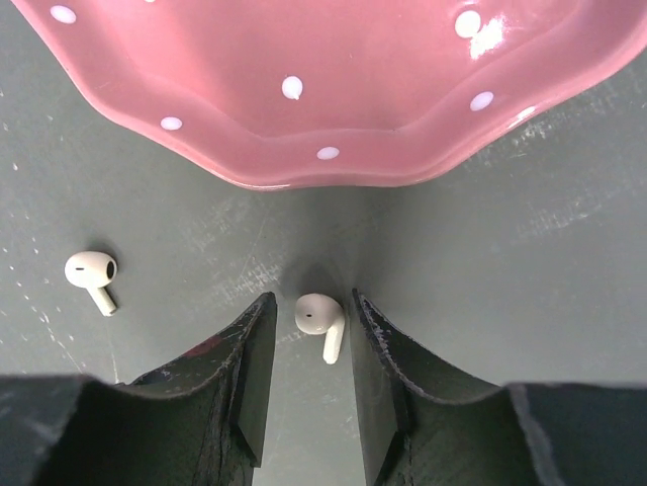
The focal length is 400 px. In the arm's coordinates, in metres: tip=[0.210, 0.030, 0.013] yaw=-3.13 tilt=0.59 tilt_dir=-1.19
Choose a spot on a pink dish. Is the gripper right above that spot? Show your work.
Pink dish: pixel (405, 86)
Spot straight below the gripper: (313, 300)
Gap right in the image ≈ 0.029 m
Gap up in the image ≈ 0.075 m
Image right, in the arm's axes = (cos(yaw), sin(yaw)) = (cos(-3.13), sin(-3.13)) = (-1.000, -0.012)
Image up, in the arm's axes = (-sin(yaw), cos(yaw)) = (0.012, -1.000)
Move = gap right * image right + gap up * image up = 0.029 * (-1.000, -0.012) + 0.075 * (0.012, -1.000) = (-0.028, -0.075) m
Goal = tip + move = (0.210, 0.030) + (-0.028, -0.075) = (0.182, -0.045) m
Length of the move = sqrt((-0.028)^2 + (-0.075)^2) = 0.080 m
Lined up (within 0.02 m)? 0.080 >= 0.02, so no
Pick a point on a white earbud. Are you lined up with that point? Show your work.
White earbud: pixel (91, 270)
Spot straight below the gripper: (313, 300)
Gap right in the image ≈ -0.091 m
Gap up in the image ≈ 0.006 m
Image right, in the arm's axes = (cos(yaw), sin(yaw)) = (cos(-3.13), sin(-3.13)) = (-1.000, -0.012)
Image up, in the arm's axes = (-sin(yaw), cos(yaw)) = (0.012, -1.000)
Move = gap right * image right + gap up * image up = -0.091 * (-1.000, -0.012) + 0.006 * (0.012, -1.000) = (0.091, -0.005) m
Goal = tip + move = (0.210, 0.030) + (0.091, -0.005) = (0.301, 0.025) m
Length of the move = sqrt(0.091^2 + (-0.005)^2) = 0.091 m
Lined up (within 0.02 m)? 0.091 >= 0.02, so no
